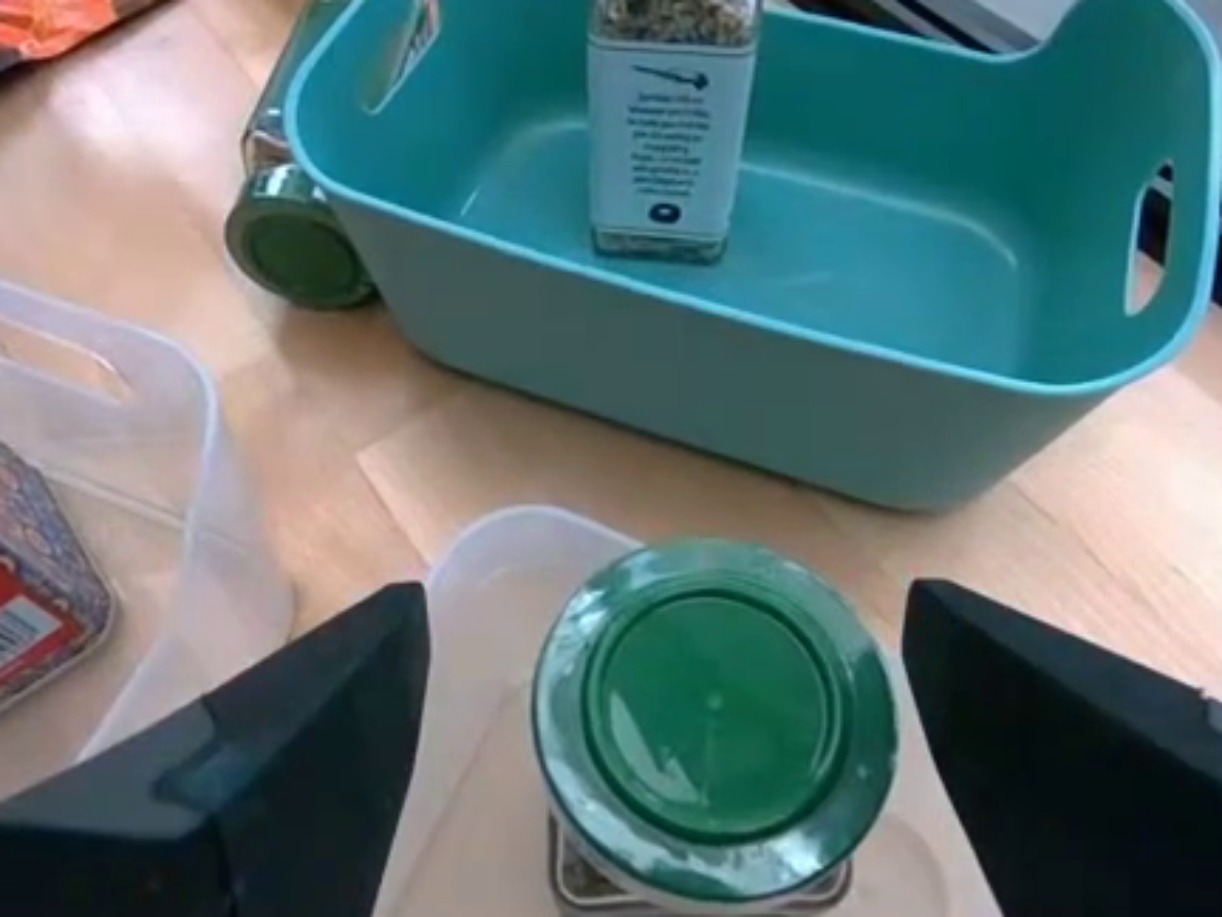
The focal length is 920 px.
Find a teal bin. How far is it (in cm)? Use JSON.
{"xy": [1039, 324], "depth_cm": 27.0}
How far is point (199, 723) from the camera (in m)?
0.070
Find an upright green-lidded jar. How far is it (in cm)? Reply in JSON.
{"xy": [714, 706], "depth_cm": 11.4}
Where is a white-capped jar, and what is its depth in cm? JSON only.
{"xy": [668, 97], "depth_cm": 24.1}
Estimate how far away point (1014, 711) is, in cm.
8.3
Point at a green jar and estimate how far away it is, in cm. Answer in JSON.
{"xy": [306, 230], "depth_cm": 25.9}
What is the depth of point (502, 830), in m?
0.211
